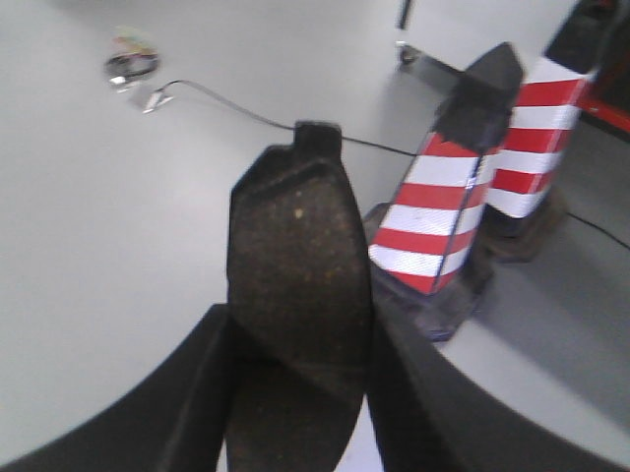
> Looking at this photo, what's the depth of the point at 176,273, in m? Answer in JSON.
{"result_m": 1.38}
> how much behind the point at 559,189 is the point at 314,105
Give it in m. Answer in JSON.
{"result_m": 0.32}
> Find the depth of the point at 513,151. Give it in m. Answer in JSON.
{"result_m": 1.31}
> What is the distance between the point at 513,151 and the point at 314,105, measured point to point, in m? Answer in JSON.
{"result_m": 0.85}
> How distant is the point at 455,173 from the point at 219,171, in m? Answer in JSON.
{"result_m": 0.91}
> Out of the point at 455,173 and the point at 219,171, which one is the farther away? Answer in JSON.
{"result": "point at 219,171"}
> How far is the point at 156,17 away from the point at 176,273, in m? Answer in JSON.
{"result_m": 1.56}
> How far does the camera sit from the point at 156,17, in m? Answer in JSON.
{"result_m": 2.39}
